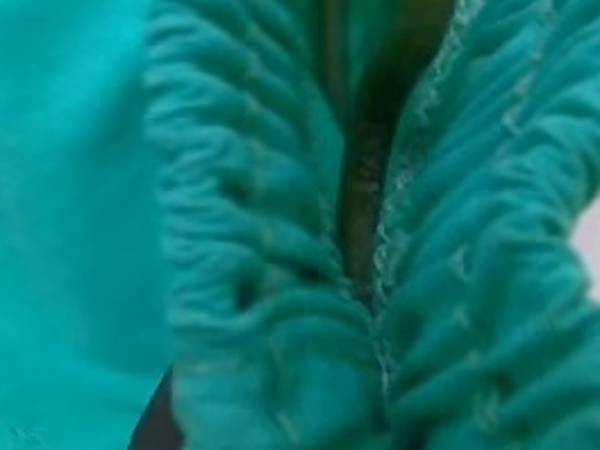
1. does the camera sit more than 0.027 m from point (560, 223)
yes
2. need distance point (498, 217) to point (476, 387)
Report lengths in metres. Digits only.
0.013
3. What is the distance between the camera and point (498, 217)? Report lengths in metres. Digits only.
0.067
